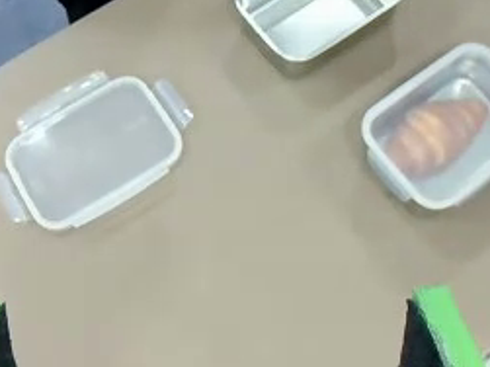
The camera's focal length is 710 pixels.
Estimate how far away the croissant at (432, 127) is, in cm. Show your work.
True span ~ 7.1 cm
Edges: (415, 110), (459, 154)
Apparent span = sqrt((459 - 415)**2 + (154 - 110)**2) = 62 px
Depth = focal length * true span / apparent span = 710 * 7.1 / 62 = 81.3 cm
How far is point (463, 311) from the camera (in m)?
0.690
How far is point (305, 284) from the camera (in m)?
0.714
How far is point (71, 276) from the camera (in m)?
0.732
